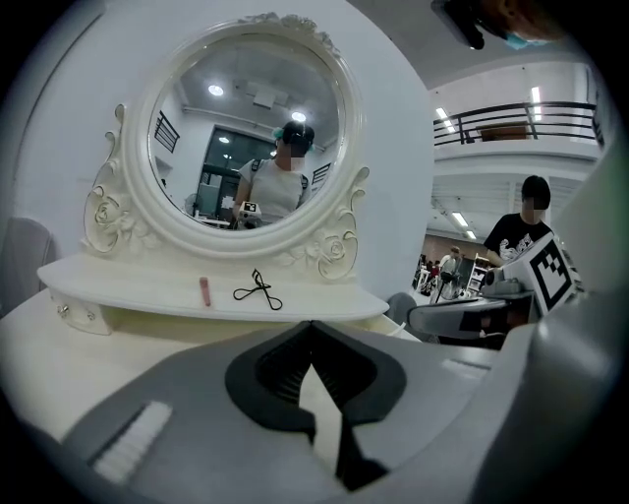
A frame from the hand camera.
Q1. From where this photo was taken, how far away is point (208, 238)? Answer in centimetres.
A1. About 23.7 centimetres

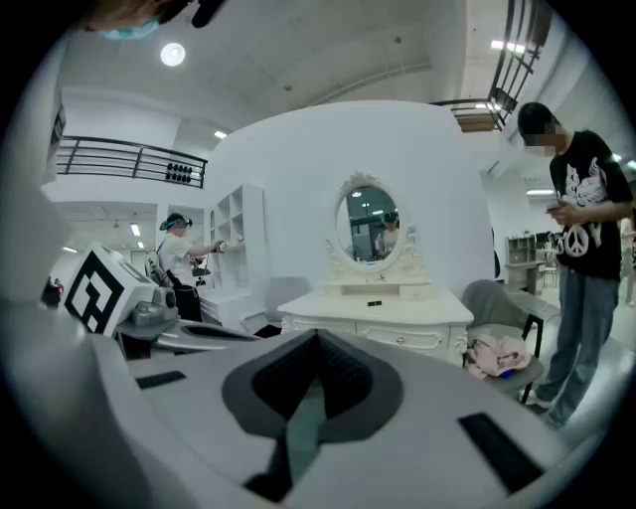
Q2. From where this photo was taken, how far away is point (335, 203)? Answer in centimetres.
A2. About 108.9 centimetres

